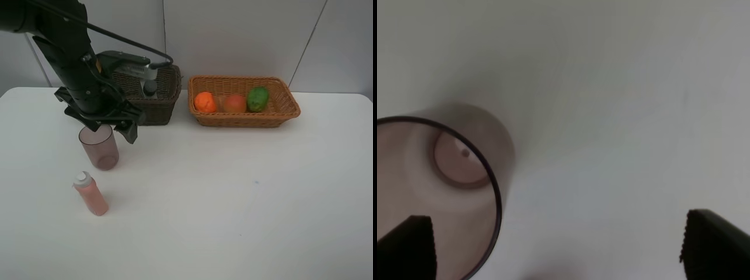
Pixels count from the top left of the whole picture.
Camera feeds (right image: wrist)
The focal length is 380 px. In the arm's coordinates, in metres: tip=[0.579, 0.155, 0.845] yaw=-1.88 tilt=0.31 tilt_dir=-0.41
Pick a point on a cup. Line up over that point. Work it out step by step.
Cup: pixel (420, 185)
Where the gripper would land: (550, 163)
Gap right in the picture ≈ -0.074 m
Gap up in the picture ≈ -0.010 m
Picture right, in the arm's axes = (cos(yaw), sin(yaw)) = (cos(-1.88), sin(-1.88)) = (-0.304, -0.953)
Picture up, in the arm's axes = (-sin(yaw), cos(yaw)) = (0.953, -0.304)
Move = gap right × picture right + gap up × picture up = -0.074 × (-0.304, -0.953) + (-0.010) × (0.953, -0.304) = (0.013, 0.074) m
New position = tip + move = (0.579, 0.155) + (0.013, 0.074) = (0.592, 0.229) m
Length of the move = √(0.013² + 0.074²) = 0.075 m
Lined up before the move (within 0.02 m)? 0.075 ≥ 0.02, so no
